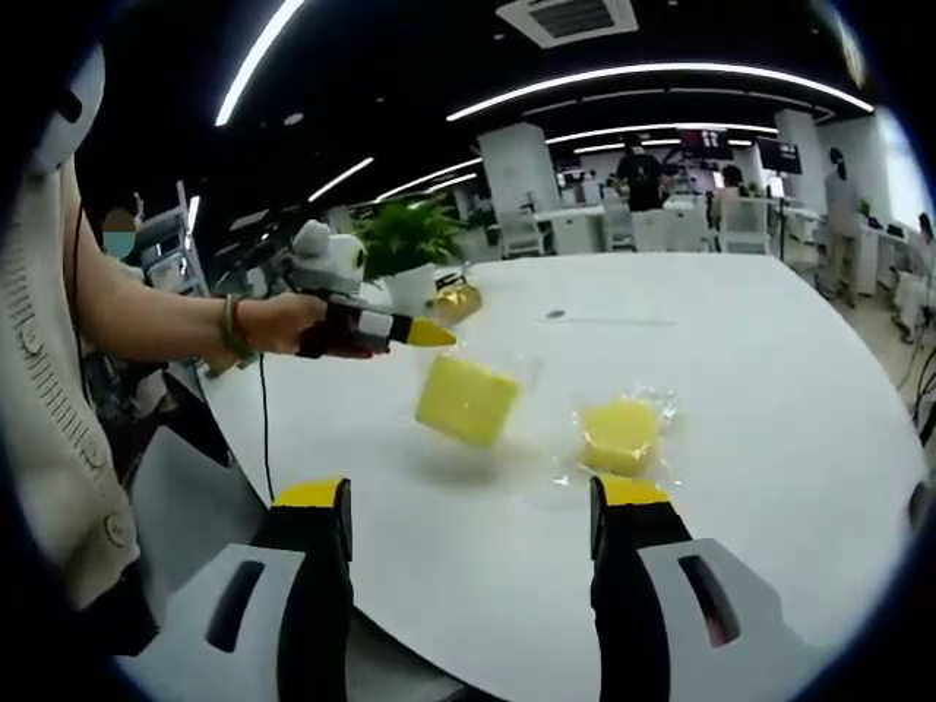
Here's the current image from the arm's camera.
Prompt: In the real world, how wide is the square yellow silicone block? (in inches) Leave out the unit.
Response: 3.6

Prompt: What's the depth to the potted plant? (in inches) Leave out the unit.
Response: 31.5

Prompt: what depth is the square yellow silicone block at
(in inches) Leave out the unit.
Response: 12.3

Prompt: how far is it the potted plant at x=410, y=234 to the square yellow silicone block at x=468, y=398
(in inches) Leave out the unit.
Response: 24.8

